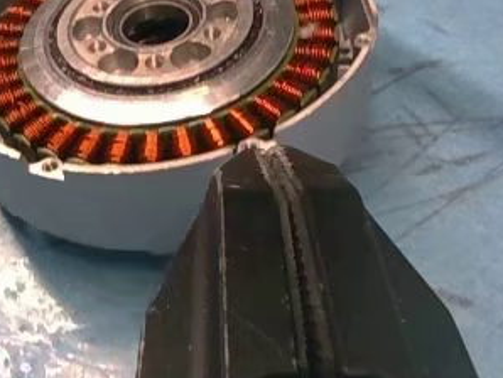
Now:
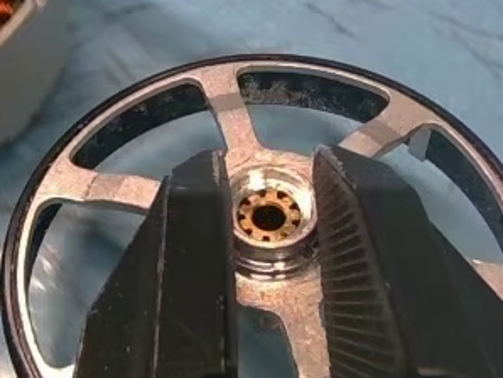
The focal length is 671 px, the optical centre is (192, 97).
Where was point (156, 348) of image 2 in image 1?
on the gripper
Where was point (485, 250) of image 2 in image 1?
out of view
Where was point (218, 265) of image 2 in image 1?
on the gripper
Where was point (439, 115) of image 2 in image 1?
out of view
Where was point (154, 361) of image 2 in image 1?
on the gripper
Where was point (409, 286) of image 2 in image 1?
on the gripper
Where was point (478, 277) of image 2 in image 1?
on the gripper
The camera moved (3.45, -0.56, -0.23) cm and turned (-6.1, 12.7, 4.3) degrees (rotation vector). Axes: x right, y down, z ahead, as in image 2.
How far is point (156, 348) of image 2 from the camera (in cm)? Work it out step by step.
Match in image 1: it moves with the camera, so can't triangulate
Depth by eye ~ 6.2 cm
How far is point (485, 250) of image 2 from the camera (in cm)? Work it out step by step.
Match in image 1: out of view, so can't triangulate
Depth by eye ~ 12.5 cm
